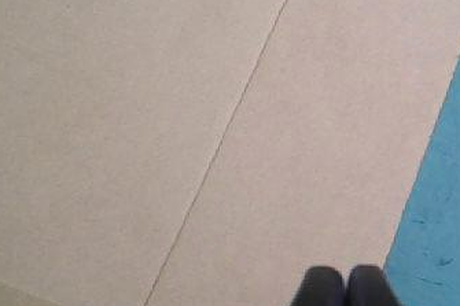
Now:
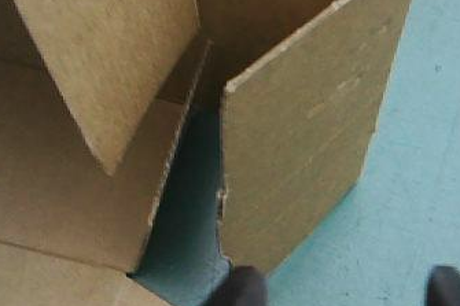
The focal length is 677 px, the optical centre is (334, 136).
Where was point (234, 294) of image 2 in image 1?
on the gripper
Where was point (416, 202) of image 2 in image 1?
out of view
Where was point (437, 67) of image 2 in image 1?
out of view
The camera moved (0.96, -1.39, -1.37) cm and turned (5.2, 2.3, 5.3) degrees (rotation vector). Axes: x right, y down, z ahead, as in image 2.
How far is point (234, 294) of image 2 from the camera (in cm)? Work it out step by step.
Match in image 1: it moves with the camera, so can't triangulate
Depth by eye ≈ 10.5 cm
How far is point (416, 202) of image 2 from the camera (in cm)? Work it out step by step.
Match in image 1: out of view, so can't triangulate
Depth by eye ≈ 37.9 cm
